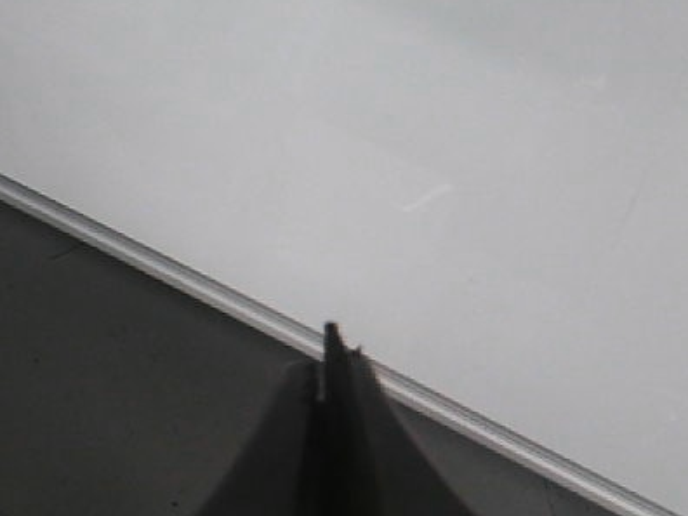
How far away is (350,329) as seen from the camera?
481mm

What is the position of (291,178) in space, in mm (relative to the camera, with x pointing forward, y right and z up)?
(442, -28, 42)

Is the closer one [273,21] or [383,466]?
[383,466]

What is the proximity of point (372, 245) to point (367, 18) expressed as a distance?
0.396 feet

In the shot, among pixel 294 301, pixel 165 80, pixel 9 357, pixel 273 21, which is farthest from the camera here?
pixel 9 357

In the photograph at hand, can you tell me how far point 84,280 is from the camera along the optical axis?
4.072ft

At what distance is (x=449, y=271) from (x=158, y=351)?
845mm

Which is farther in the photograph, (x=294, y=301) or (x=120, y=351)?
(x=120, y=351)

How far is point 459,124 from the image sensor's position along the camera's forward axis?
39.3 cm

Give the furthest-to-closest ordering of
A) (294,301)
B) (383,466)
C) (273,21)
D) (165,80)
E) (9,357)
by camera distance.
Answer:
(9,357), (294,301), (165,80), (273,21), (383,466)

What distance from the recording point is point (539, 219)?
403 millimetres

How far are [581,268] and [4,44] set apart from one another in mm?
327

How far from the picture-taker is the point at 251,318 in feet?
1.620

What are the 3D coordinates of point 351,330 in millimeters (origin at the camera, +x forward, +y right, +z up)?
(481, 4, -40)

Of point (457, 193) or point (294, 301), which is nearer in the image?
point (457, 193)

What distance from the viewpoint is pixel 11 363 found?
1194 mm

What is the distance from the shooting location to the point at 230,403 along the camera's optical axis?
3.916 ft

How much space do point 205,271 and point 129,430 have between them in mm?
743

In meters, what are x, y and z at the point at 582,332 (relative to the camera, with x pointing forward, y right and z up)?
(0.427, 0.116, -0.036)

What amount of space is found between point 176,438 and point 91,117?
2.558 feet

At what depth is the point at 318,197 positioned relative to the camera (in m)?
0.442

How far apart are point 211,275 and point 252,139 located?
0.315ft

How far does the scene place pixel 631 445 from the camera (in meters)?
0.450
